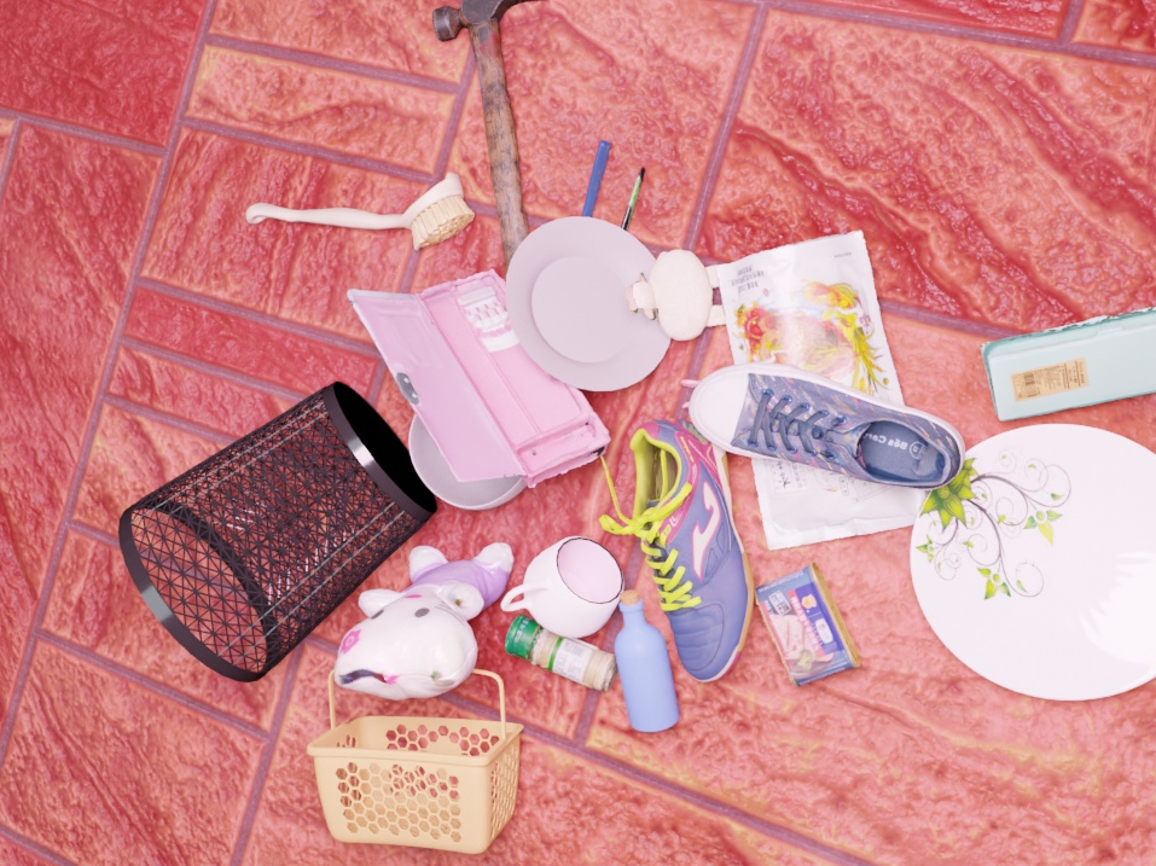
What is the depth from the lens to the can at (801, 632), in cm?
99.4
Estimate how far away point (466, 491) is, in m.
1.069
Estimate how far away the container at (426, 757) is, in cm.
107.4
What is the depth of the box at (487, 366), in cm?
102.7
